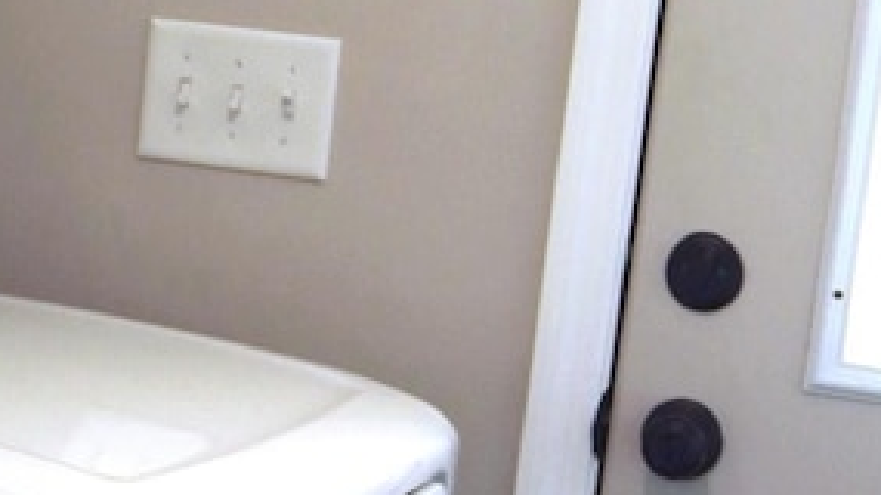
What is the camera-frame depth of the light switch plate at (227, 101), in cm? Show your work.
Edges: (142, 88), (335, 112)
True size parallel to the image plane: about 16.5 cm
Size in pixels = sqrt((335 - 142)^2 + (112 - 88)^2) = 194 px
Focal length: about 2700 px
Depth = focal length * true size / size in pixels = 2700 * 16.5 / 194 = 229.6 cm
